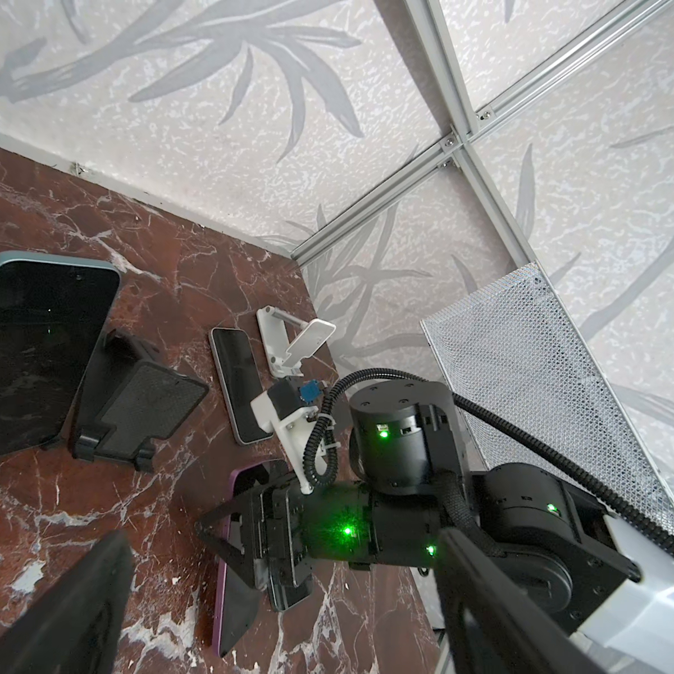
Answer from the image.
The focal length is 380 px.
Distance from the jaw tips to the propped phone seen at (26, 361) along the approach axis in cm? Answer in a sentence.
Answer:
To be level with the propped phone seen at (26, 361), the gripper must still advance 13.7 centimeters.
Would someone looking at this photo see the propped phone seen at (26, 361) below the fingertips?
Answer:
No.
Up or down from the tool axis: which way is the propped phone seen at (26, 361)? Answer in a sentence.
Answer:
For pointing at the propped phone seen at (26, 361), the required vertical shift in the gripper's frame is down.
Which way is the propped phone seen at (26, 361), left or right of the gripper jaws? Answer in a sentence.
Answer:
Horizontally, the propped phone seen at (26, 361) is offset from the gripper to the left.
